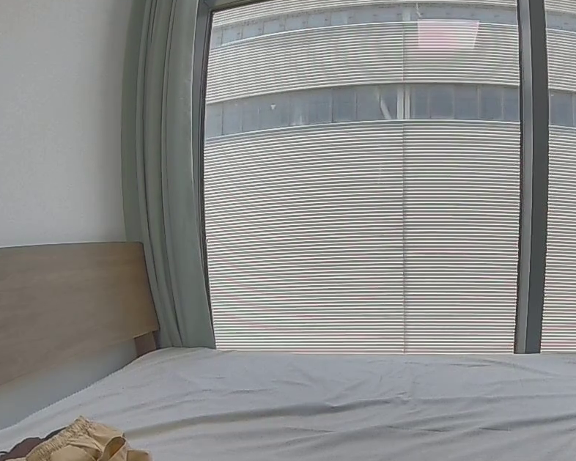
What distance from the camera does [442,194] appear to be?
1.508 metres

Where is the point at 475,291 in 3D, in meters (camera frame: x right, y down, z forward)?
(0.764, 0.224, 1.429)

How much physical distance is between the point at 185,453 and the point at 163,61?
1.584 meters

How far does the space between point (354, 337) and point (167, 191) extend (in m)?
0.998

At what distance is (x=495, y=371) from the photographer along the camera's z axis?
102.0 centimetres

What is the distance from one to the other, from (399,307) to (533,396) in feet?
2.536

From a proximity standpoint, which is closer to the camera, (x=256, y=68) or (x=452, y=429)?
(x=452, y=429)

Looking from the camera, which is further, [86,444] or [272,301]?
[272,301]

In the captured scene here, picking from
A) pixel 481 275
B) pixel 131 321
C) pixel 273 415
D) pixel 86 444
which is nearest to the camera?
pixel 86 444

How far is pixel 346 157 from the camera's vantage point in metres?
1.650

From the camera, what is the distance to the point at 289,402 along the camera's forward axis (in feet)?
3.109

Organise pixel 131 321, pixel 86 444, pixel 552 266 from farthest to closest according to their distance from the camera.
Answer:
pixel 131 321 → pixel 552 266 → pixel 86 444

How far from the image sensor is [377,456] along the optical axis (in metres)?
0.614

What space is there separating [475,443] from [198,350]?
1.266m

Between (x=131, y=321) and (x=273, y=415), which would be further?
(x=131, y=321)

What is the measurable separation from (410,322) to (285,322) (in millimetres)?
551

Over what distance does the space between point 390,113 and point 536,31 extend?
68.2 cm

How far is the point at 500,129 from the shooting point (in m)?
1.453

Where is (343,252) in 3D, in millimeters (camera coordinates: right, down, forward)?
(228, 88, 1621)

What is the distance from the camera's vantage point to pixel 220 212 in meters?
1.818

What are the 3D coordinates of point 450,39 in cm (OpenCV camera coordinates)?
(62.8, -87.0, 155.6)

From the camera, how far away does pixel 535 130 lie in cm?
127.4

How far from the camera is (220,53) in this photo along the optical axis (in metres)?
1.900
